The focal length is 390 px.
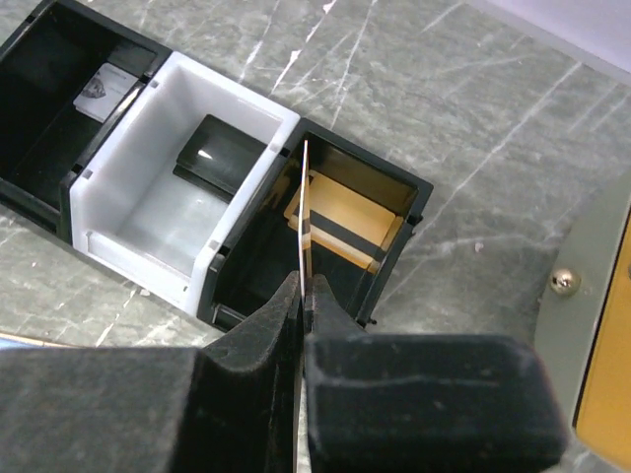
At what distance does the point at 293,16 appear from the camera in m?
0.425

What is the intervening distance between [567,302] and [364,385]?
343mm

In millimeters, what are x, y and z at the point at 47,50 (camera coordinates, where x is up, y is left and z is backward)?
(160, 241, -335)

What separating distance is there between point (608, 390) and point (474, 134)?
0.851 feet

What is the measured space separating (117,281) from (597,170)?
1.606ft

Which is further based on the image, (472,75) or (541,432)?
(472,75)

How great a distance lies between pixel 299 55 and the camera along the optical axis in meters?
0.414

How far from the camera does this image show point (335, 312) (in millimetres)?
101

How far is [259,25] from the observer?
16.56 inches

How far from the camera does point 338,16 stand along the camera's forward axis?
0.428 meters

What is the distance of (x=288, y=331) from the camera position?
91 millimetres

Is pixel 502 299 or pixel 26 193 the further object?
pixel 502 299

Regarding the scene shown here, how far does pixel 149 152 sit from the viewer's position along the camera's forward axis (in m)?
0.337

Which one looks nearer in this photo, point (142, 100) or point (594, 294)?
point (594, 294)

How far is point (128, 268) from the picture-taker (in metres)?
0.317

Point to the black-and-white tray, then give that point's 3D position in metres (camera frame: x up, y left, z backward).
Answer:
[246,192], at (0.031, 0.058, -0.295)

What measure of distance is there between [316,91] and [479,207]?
0.205 meters

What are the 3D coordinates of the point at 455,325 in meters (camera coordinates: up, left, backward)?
(-0.085, -0.123, -0.358)
